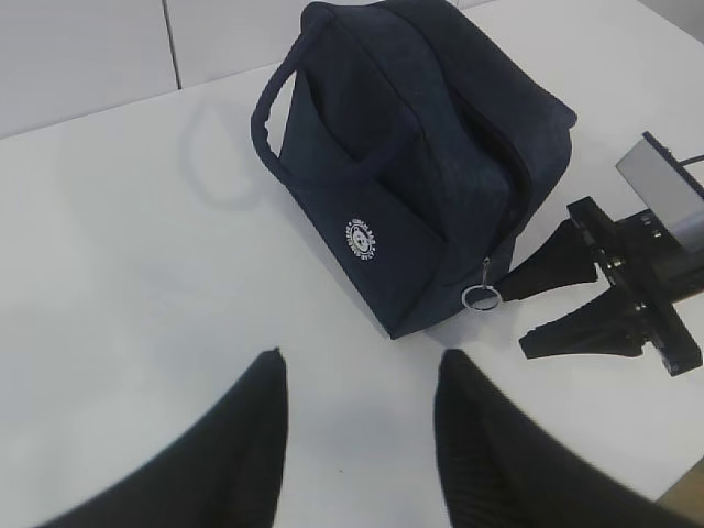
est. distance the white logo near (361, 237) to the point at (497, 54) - 6.3 inches
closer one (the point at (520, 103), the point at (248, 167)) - the point at (520, 103)
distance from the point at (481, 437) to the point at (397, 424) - 13.2 inches
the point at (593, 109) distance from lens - 25.2 inches
